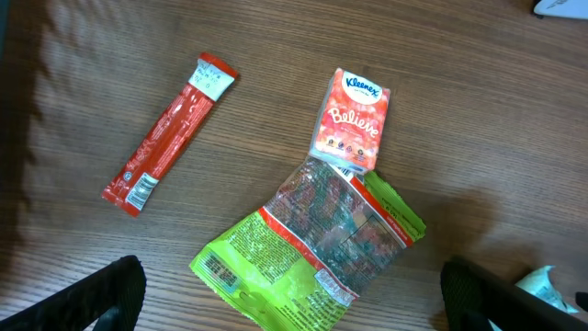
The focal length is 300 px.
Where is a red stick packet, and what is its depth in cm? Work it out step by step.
Pixel: (127, 191)
Opposite edges: (118, 205), (221, 61)
Span in the image = √((221 - 118)² + (205 - 61)²) = 177 px
Actual span ≈ 15.1 cm
Distance = focal length · actual span / span in the image = 300 · 15.1 / 177 = 25.6 cm
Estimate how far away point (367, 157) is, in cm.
23.3
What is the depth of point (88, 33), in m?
0.241
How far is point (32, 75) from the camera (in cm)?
23.9
